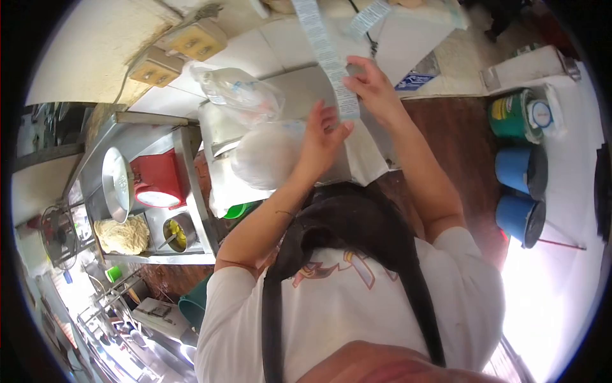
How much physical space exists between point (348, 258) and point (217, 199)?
617 mm

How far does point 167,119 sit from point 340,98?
719 mm

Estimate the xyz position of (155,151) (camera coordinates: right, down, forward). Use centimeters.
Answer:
(-74.3, -20.5, 70.9)

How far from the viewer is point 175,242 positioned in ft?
2.438

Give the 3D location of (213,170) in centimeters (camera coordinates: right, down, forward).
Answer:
(-34.1, -8.3, 62.7)

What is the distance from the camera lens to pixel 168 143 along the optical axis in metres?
0.684

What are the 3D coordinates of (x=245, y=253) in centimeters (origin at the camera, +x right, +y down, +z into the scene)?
(-11.9, 10.8, 33.1)

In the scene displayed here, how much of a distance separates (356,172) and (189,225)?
82.8 cm

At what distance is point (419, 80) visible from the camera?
3.055ft

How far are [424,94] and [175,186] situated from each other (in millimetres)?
1805

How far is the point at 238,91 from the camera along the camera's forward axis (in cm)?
30.3

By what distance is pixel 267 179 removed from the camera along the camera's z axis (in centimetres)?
32.6

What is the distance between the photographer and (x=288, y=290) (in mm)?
226

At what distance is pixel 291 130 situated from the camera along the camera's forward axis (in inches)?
15.41

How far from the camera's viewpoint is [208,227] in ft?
2.497

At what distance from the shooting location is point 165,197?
63.3 cm
